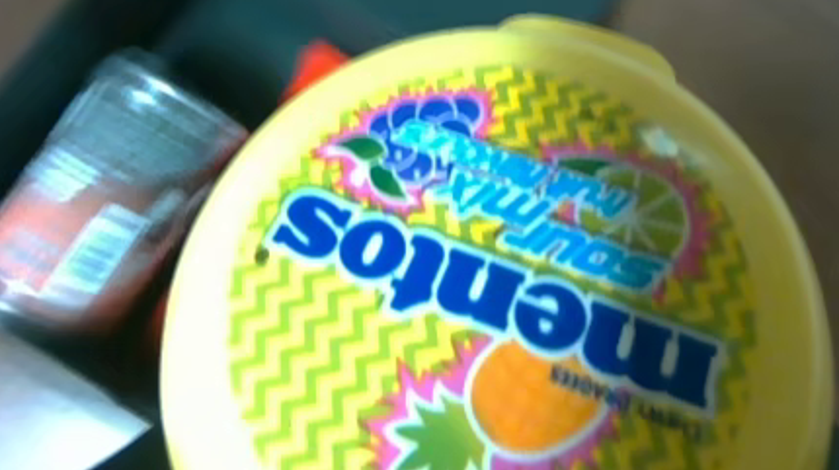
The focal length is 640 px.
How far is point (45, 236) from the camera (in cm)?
25.6
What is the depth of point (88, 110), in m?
0.272
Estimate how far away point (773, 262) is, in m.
0.065
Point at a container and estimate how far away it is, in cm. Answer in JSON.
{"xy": [498, 311], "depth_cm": 6.2}
